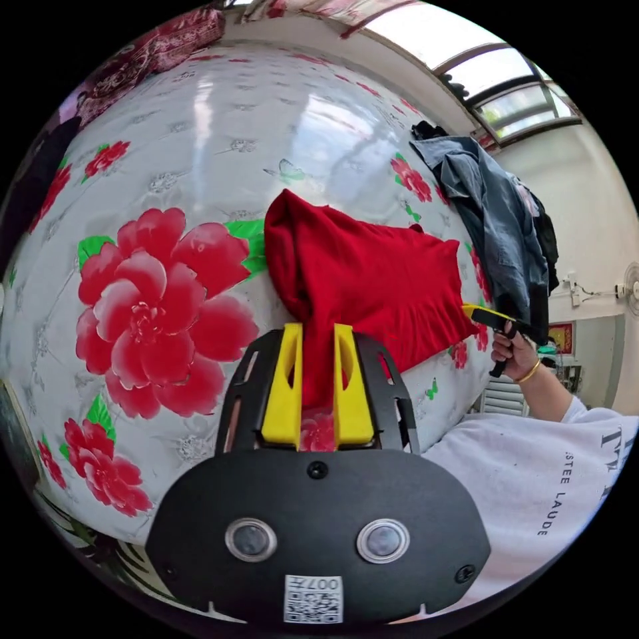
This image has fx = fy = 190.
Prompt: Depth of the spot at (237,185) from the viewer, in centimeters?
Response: 16.9 cm

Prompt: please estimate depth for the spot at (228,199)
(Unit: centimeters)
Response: 16.4 cm

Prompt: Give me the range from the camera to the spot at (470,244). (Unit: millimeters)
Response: 455 mm

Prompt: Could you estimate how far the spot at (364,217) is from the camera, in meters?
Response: 0.248 m

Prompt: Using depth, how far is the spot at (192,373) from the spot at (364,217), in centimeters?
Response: 29.0 cm

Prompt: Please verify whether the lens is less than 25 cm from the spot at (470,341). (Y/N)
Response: N

